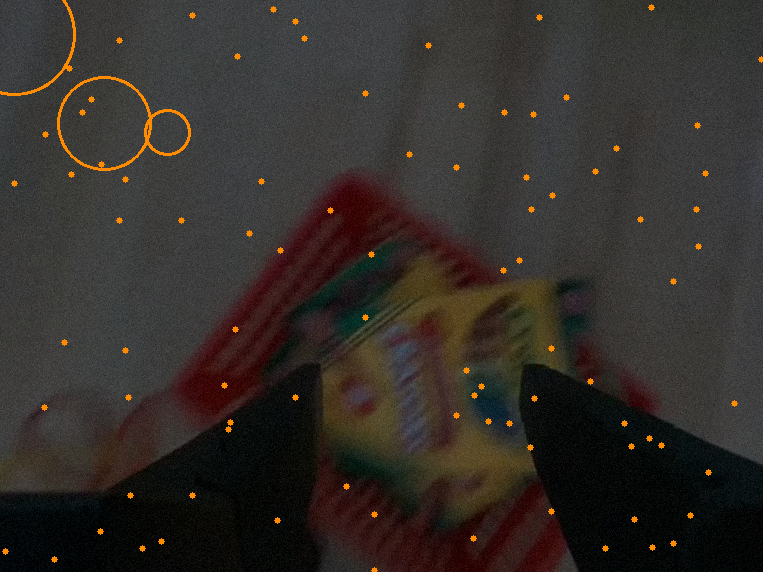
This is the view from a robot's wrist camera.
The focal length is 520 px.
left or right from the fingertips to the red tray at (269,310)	left
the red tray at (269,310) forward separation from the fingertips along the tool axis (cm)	9.0
